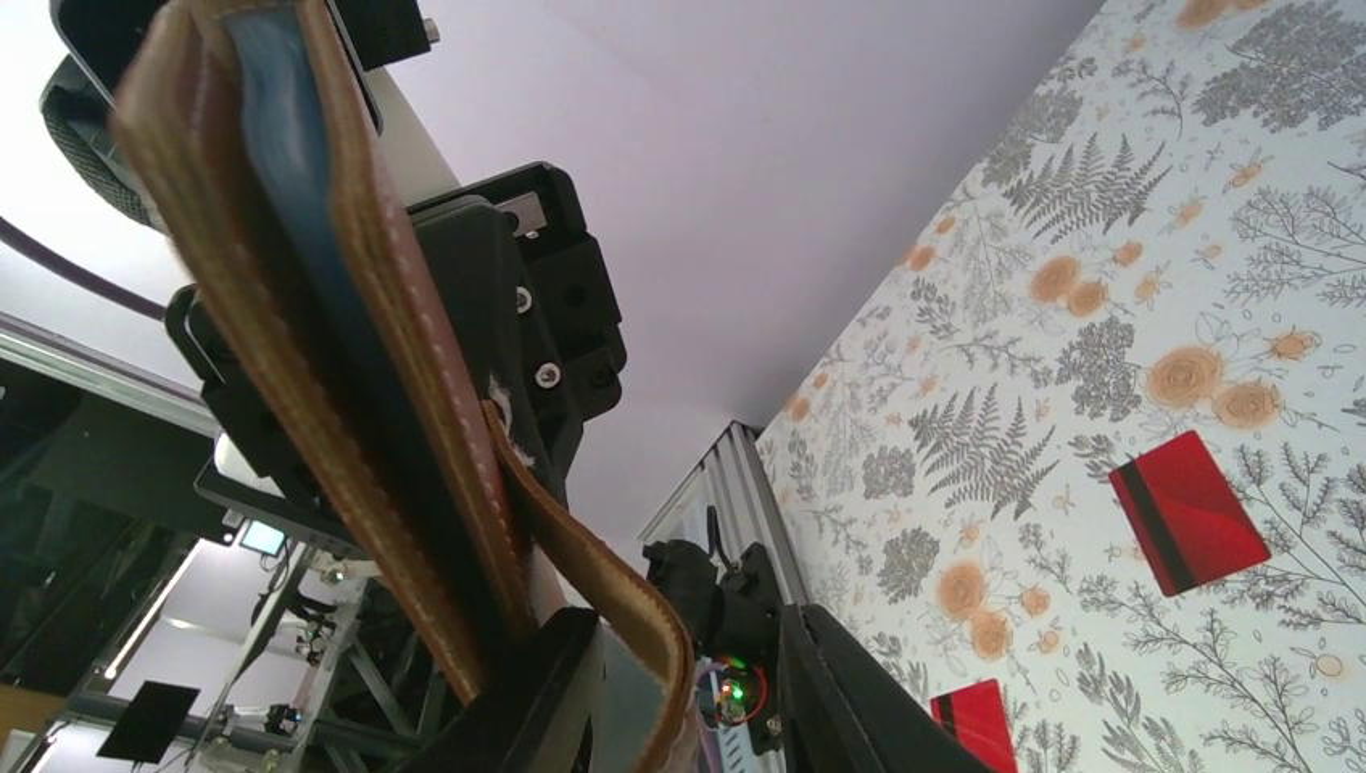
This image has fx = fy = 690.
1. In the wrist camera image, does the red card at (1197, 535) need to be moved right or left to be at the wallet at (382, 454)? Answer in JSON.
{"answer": "left"}
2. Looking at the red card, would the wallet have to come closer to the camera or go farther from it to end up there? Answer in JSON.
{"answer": "farther"}
